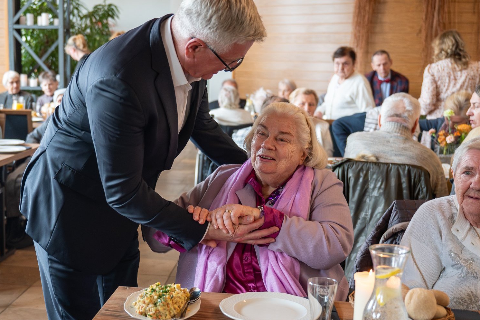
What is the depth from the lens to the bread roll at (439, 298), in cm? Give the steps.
Edge pixels: (430, 289), (448, 305)
True size across the view ≈ 6.1 cm
Size in the image = √((448 - 430)² + (305 - 289)²) = 24 px
Focal length ≈ 520 px
Distance = focal length · true size / size in the image = 520 · 6.1 / 24 = 132.2 cm
